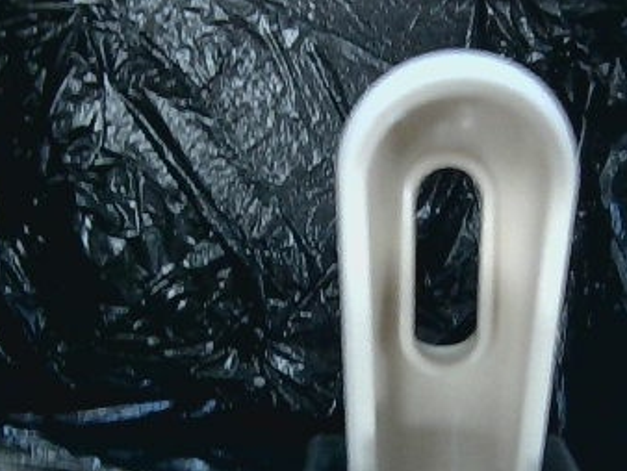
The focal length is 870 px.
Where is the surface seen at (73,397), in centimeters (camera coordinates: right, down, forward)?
(-10.1, 6.9, 37.2)

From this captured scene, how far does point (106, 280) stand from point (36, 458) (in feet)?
0.259

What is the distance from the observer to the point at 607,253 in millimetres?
387

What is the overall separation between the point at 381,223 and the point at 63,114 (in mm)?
265

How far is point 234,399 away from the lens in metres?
0.382

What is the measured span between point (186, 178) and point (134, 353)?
3.13 inches

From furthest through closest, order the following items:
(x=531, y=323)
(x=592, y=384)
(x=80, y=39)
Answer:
(x=592, y=384) → (x=80, y=39) → (x=531, y=323)

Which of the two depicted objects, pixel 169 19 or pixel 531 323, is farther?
pixel 169 19

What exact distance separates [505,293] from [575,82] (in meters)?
0.258

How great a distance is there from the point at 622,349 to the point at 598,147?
0.096m

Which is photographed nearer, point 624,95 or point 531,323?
point 531,323

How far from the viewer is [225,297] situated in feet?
1.265

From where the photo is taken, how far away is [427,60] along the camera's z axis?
120 mm

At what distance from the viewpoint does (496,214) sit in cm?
14.0

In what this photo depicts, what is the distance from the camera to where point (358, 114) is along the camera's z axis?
0.407ft

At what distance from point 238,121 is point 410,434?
0.242 meters

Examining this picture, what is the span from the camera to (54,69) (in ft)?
1.204

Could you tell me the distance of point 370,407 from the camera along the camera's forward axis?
0.138m

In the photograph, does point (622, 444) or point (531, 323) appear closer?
point (531, 323)

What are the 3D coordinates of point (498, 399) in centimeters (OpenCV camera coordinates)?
(3.2, 2.8, 14.7)

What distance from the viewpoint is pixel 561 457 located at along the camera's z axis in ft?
0.460

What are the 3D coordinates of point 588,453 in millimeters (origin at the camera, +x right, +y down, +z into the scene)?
(134, 106, 407)

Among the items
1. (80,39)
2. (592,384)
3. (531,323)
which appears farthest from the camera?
(592,384)
